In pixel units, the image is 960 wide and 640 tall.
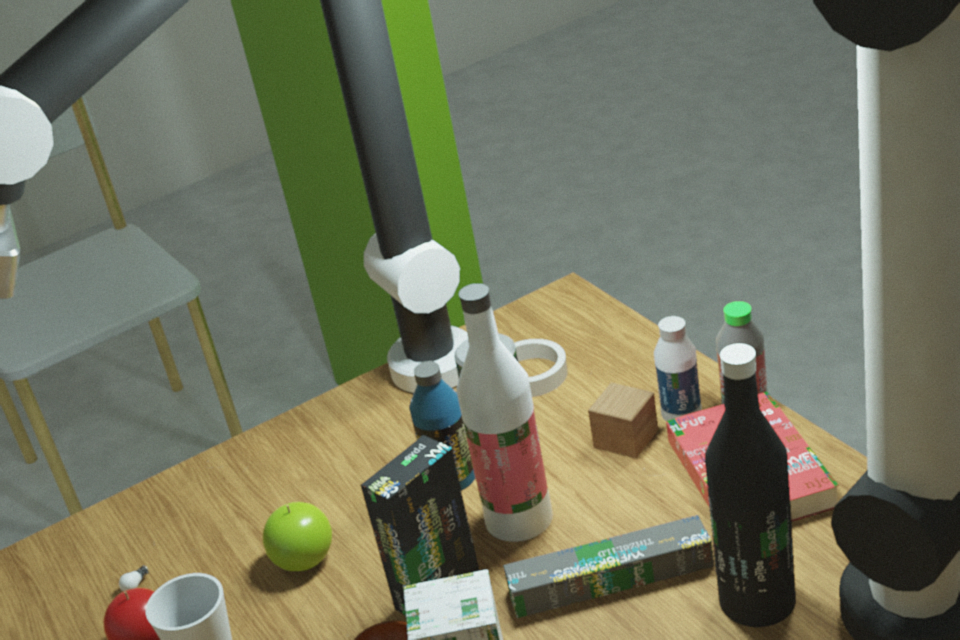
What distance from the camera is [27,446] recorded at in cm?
319.4

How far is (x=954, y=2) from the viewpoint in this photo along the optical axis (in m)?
0.935

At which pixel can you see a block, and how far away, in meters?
(623, 420), 1.565 meters

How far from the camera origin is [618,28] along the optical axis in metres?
4.844

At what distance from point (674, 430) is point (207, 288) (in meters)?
2.417

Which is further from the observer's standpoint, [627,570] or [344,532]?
[344,532]

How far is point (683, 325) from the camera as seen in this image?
1572 mm

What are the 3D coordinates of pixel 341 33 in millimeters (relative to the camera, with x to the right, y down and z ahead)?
(-153, -317, 1525)

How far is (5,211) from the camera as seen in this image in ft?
4.526

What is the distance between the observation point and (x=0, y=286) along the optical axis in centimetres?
139.1

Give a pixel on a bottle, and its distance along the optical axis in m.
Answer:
(676, 370), 1.585 m

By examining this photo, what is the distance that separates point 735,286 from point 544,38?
1830 mm

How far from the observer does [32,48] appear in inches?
52.56

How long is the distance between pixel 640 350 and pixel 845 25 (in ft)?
2.722

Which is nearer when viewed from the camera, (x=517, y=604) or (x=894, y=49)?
(x=894, y=49)

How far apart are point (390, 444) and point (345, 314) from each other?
51.94 inches

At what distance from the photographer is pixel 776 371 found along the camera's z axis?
3036 mm

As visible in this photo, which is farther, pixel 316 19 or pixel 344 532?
pixel 316 19

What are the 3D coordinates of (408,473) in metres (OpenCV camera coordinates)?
(-0.070, 0.151, 1.358)
